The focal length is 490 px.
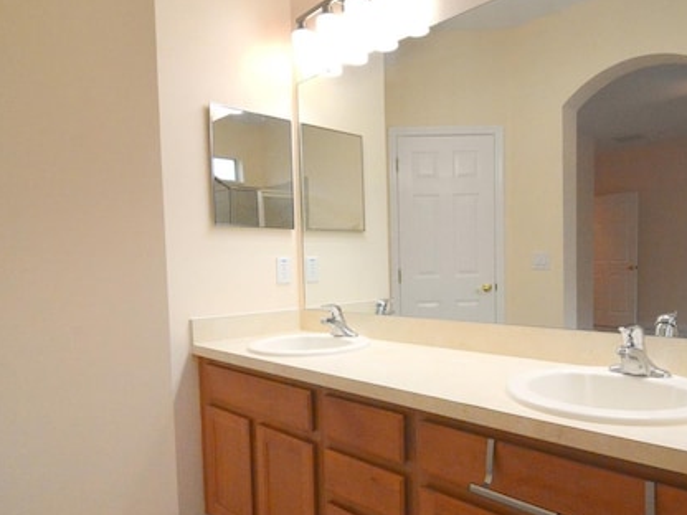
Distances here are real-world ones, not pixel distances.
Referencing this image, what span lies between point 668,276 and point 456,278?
0.66 meters

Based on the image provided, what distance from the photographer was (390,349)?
5.70ft

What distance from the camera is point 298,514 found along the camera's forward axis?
4.87ft

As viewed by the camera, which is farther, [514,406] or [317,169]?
[317,169]

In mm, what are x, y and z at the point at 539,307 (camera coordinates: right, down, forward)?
(614, 159, 1477)

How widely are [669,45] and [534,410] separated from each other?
3.32 feet

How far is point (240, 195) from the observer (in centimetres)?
211

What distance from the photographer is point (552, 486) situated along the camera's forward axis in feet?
2.89

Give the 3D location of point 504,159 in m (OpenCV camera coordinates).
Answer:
(0.54, -0.32, 1.61)

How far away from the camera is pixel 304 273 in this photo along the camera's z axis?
228 cm

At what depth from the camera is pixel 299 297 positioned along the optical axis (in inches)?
90.5

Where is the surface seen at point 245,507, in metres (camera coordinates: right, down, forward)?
(-0.34, 0.89, 1.71)

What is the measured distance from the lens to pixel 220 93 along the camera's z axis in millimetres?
2086

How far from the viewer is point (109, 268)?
6.34 feet

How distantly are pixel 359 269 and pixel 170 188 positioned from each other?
792 mm

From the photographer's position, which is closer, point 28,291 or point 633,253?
point 633,253

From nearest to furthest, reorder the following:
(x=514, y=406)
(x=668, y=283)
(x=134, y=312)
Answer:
(x=514, y=406) < (x=668, y=283) < (x=134, y=312)

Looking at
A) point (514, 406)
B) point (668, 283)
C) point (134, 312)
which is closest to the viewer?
point (514, 406)

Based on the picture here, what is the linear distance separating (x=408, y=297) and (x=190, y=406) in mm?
962

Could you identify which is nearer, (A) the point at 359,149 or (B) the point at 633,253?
(B) the point at 633,253

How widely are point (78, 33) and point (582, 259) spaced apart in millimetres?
1968

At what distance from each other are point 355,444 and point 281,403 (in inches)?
13.1

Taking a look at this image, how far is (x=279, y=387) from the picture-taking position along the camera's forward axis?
1543 millimetres
